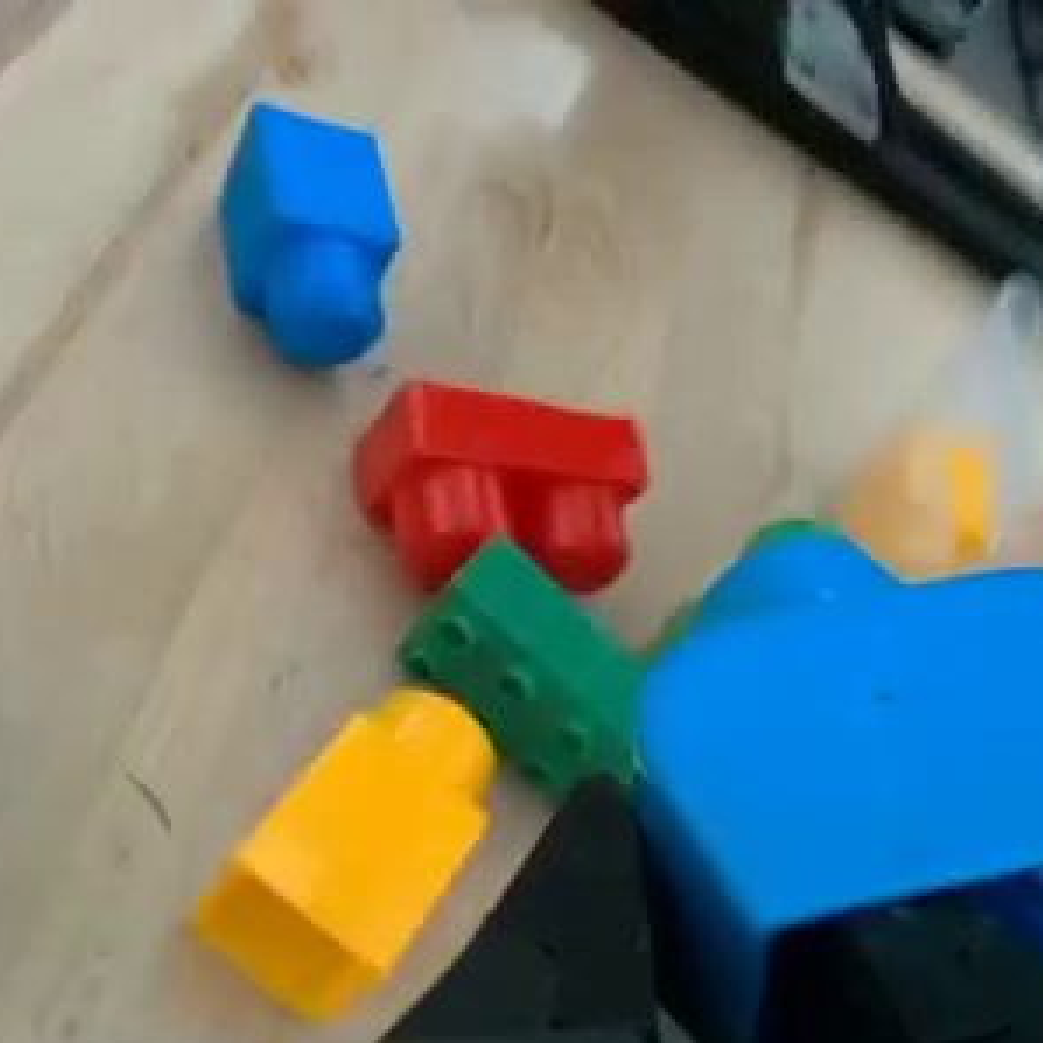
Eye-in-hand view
(1) Tell me the width of the blue brick at <306, 215> in the real world. Round it.
Solution: 4 centimetres
(2) how far away is the blue brick at <306, 215> from the camera in this shot
Round it.
Solution: 25 centimetres
